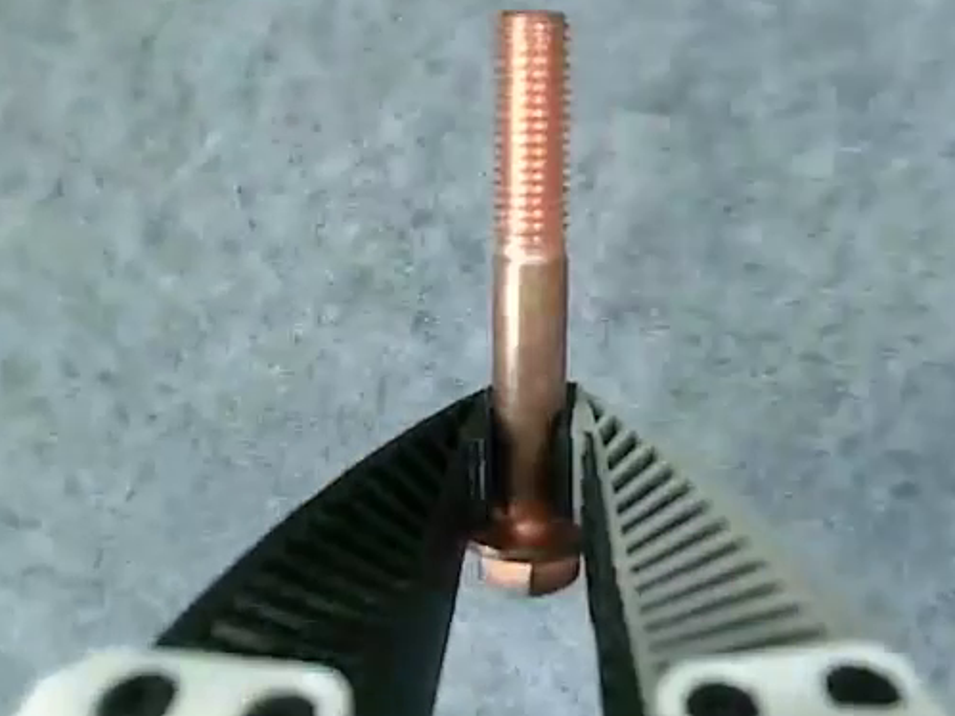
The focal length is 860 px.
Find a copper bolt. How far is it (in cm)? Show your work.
Location: (529, 548)
Edge pixels: (516, 12), (530, 592)
Size in pixels = √((530 − 516)² + (592 − 12)²) = 580 px
True size ≈ 7.6 cm
Distance = focal length × true size ÷ size in pixels = 860 × 7.6 ÷ 580 = 11.3 cm
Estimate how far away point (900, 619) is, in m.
0.176
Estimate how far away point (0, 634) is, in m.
0.208
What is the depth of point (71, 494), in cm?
18.9
